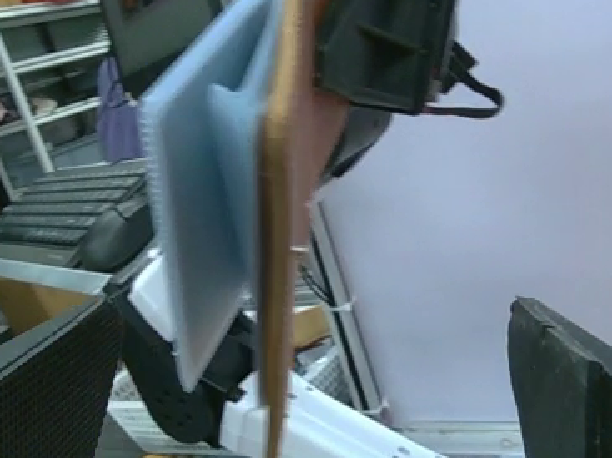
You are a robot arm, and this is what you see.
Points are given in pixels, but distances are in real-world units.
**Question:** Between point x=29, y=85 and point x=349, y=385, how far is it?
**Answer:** 3.921 m or so.

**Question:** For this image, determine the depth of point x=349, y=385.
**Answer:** Somewhere near 0.869 m.

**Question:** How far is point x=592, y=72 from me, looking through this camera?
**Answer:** 0.635 m.

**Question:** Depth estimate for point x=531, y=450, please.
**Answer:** 0.130 m, roughly.

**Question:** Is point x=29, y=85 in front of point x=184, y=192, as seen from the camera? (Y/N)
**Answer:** N.

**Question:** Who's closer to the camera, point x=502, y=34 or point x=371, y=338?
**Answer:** Point x=502, y=34 sits closer.

